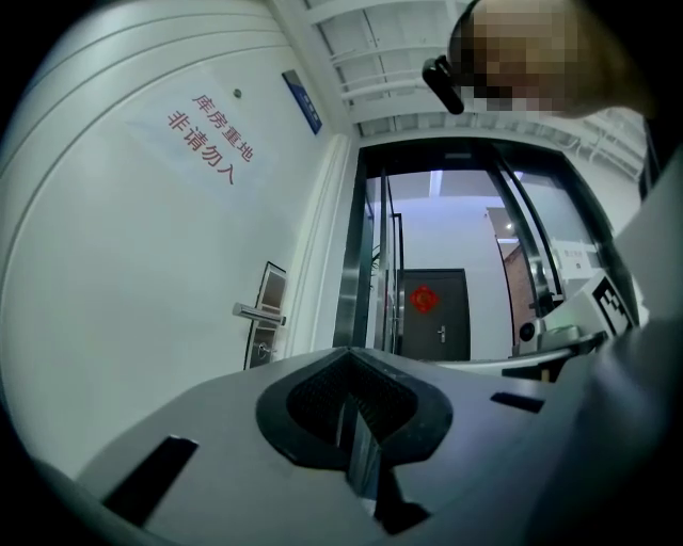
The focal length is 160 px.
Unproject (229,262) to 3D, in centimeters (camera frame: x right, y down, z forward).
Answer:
(-21.0, -1.7, 26.6)

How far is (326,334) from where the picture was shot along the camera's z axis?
21.70 inches

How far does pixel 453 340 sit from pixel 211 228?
10.220ft

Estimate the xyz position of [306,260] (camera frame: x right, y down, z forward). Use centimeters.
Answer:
(-10.1, -3.1, 45.0)

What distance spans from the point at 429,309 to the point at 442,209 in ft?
8.094

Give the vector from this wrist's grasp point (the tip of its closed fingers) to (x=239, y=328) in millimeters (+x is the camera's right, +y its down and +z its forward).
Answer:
(-213, 61, 169)

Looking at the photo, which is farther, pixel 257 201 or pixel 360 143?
pixel 360 143

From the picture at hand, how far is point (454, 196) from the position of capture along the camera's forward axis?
3366 millimetres

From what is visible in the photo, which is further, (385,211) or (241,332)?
(385,211)

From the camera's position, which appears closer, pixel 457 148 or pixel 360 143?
pixel 457 148

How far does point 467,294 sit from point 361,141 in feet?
9.606

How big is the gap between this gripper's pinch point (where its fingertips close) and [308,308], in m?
0.344

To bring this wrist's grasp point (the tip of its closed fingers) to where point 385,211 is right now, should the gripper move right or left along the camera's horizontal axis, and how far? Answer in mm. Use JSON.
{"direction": "right", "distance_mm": 220}

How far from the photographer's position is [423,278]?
2875mm

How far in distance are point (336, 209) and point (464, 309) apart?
116.13 inches

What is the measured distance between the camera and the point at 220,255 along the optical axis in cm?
24.6

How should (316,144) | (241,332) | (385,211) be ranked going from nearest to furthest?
(241,332)
(316,144)
(385,211)

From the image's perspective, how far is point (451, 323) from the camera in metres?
2.361

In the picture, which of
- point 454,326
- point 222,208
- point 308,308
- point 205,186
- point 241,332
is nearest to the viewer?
point 205,186

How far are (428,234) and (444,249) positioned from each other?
48.5 centimetres

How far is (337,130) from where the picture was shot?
2.295 ft

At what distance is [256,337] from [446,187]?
14.862 ft

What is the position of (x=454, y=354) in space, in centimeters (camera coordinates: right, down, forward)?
(180.8, 134.8, 213.5)

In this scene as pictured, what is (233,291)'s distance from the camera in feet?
0.892

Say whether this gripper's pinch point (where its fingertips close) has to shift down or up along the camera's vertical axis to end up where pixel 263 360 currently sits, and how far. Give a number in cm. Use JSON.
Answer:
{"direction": "down", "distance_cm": 15.0}

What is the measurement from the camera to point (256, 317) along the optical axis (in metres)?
0.254

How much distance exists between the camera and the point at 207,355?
209 millimetres
